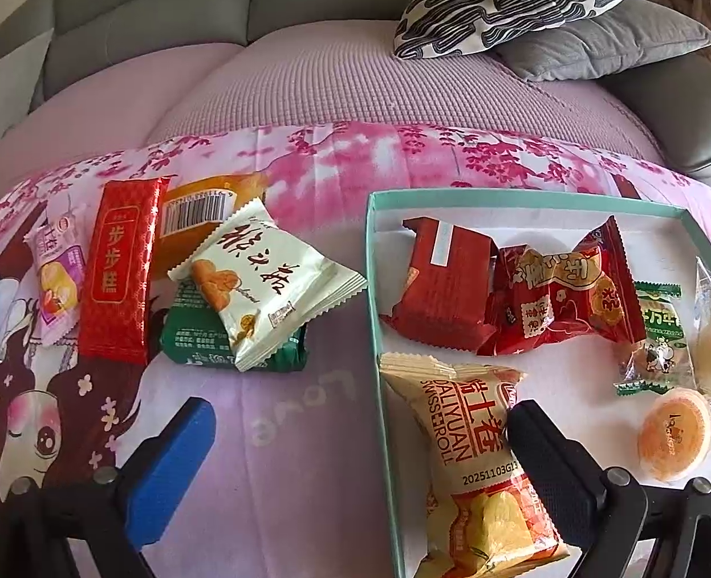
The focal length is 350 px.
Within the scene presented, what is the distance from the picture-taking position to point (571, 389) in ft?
0.491

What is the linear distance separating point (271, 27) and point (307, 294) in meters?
0.845

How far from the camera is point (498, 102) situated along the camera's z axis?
1.093 ft

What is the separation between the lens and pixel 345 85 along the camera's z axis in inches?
13.96

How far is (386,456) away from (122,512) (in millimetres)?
91

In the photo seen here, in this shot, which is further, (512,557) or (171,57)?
(171,57)

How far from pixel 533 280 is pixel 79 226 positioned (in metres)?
0.295

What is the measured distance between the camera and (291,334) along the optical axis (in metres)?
0.132

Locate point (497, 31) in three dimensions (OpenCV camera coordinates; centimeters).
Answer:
(18.2, -33.5, 33.6)

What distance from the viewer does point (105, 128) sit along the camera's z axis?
1.327 feet

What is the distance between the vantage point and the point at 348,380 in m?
0.161

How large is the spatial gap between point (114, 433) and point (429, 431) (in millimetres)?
159

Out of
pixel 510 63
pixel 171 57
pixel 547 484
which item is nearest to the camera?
pixel 547 484

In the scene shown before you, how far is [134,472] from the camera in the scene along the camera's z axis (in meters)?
0.063

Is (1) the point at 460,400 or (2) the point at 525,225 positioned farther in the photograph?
(2) the point at 525,225

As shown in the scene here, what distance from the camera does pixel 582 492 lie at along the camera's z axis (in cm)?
5.7

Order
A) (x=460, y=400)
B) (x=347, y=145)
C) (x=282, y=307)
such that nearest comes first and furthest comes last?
(x=460, y=400) → (x=282, y=307) → (x=347, y=145)

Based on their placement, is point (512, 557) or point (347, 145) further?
point (347, 145)

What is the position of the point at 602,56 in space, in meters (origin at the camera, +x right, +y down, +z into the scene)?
(0.346, -0.331, 0.319)

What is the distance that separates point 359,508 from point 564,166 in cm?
30.5

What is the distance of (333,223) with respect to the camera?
8.73 inches

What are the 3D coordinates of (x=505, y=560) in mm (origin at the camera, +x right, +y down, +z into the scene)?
(47, 85, 78)

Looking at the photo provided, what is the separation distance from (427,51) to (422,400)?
1.436 ft
